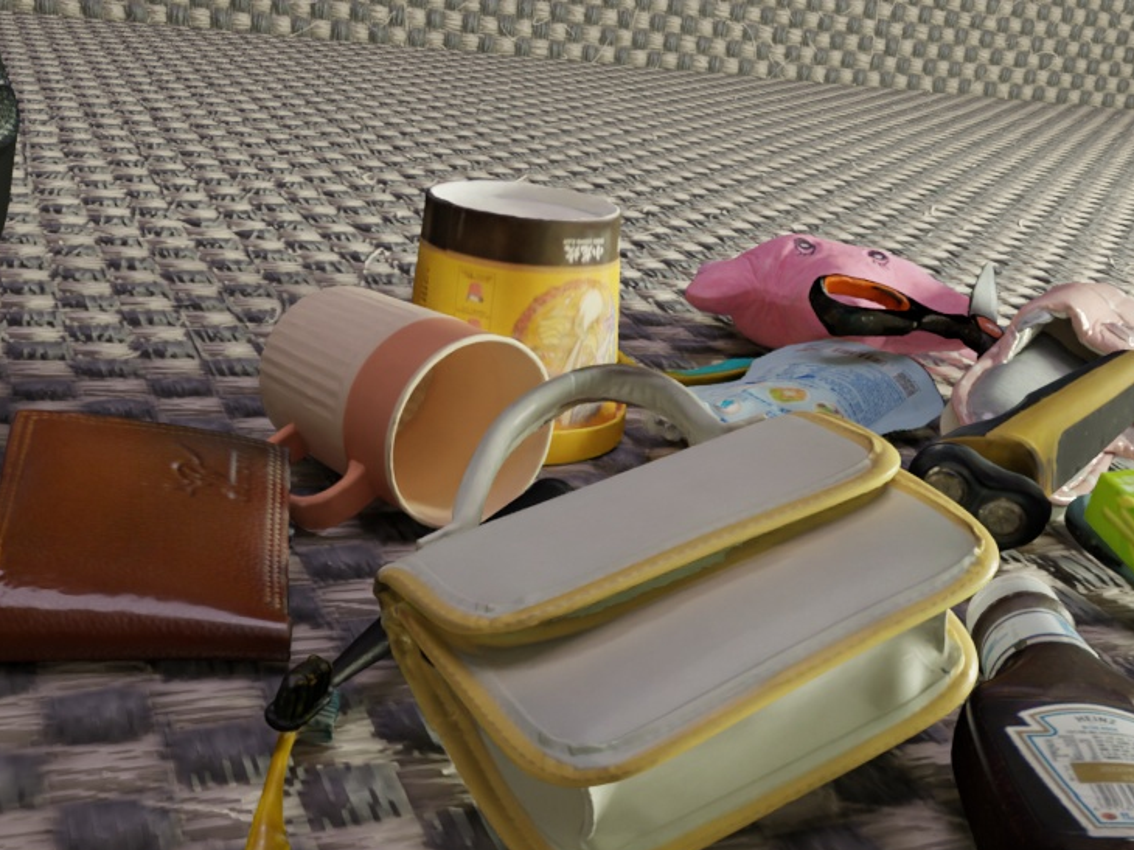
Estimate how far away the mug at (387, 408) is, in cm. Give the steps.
Edge pixels: (259, 375), (548, 377)
Real size ≈ 12.3 cm
Apparent size = √((548 - 259)² + (377 - 375)²) = 289 px
Focal length ≈ 1430 px
Depth = focal length · real size / apparent size = 1430 · 12.3 / 289 = 60.9 cm
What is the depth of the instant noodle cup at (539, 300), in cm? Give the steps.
Edge pixels: (546, 185), (548, 466)
Real size ≈ 13.8 cm
Apparent size = √((548 - 546)² + (466 - 185)²) = 281 px
Depth = focal length · real size / apparent size = 1430 · 13.8 / 281 = 70.2 cm
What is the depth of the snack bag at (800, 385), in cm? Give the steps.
Edge pixels: (690, 387), (944, 408)
Real size ≈ 13.2 cm
Apparent size = √((944 - 690)² + (408 - 387)²) = 255 px
Depth = focal length · real size / apparent size = 1430 · 13.2 / 255 = 74.0 cm
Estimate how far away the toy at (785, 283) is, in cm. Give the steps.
Edge pixels: (686, 286), (969, 301)
Real size ≈ 17.6 cm
Apparent size = √((969 - 686)² + (301 - 286)²) = 283 px
Depth = focal length · real size / apparent size = 1430 · 17.6 / 283 = 88.9 cm
